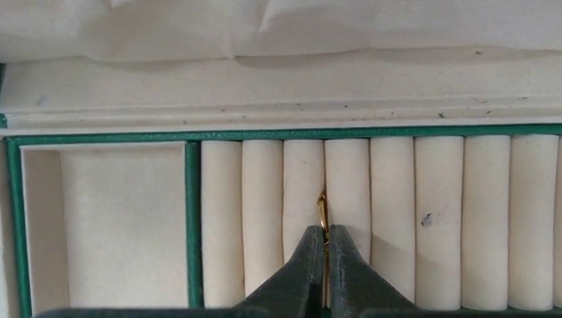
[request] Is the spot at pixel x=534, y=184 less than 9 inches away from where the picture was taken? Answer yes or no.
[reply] Yes.
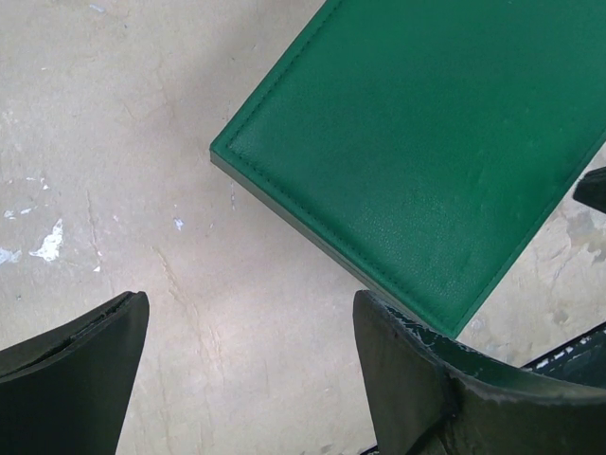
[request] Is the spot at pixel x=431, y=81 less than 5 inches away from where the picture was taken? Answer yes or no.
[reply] No.
